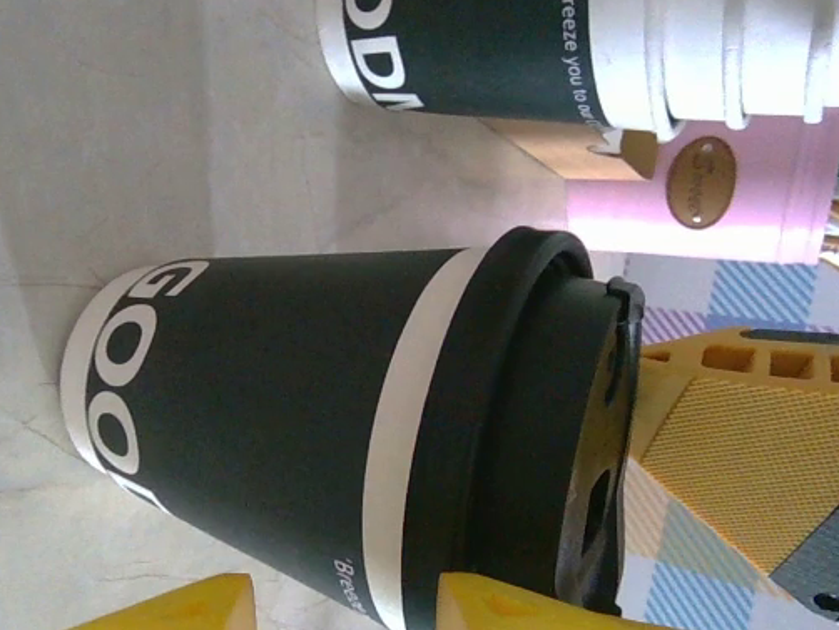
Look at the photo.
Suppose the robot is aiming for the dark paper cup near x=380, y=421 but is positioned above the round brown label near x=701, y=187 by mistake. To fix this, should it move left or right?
Left.
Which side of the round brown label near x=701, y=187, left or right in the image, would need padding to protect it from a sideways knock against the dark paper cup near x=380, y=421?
Left.
